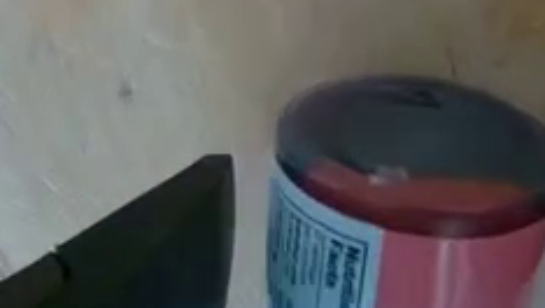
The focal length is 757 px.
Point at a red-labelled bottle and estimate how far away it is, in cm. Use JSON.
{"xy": [399, 274], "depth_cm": 8.1}
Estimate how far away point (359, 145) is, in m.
0.09
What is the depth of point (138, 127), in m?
0.12
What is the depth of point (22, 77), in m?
0.12
